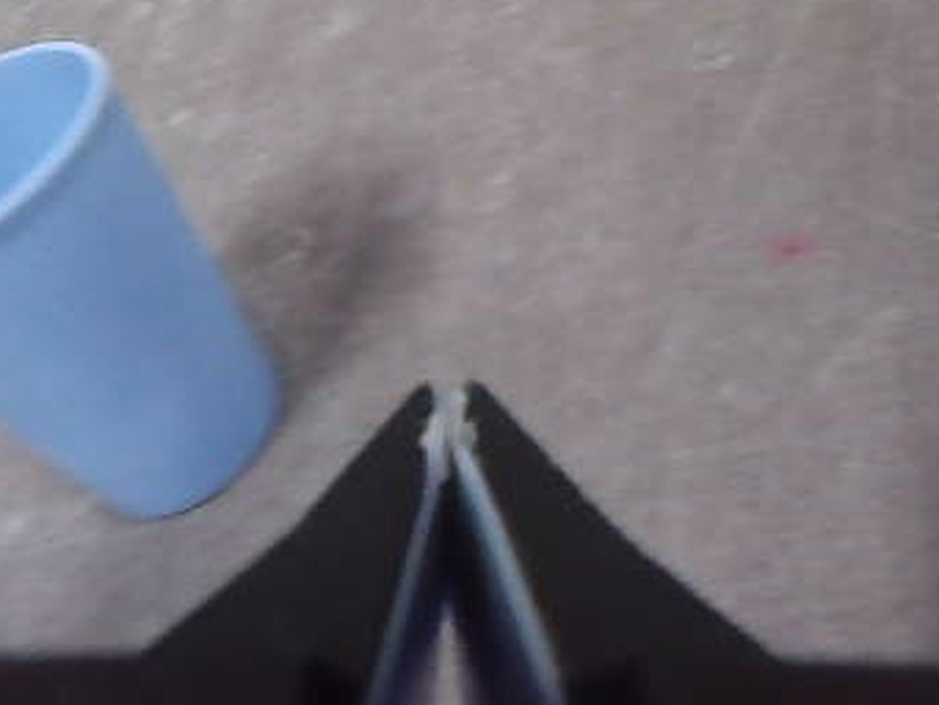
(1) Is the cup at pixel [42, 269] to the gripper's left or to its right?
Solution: Left
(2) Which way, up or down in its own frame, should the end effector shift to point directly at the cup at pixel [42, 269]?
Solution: Down
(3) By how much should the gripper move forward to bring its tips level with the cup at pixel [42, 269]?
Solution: 0.13 m
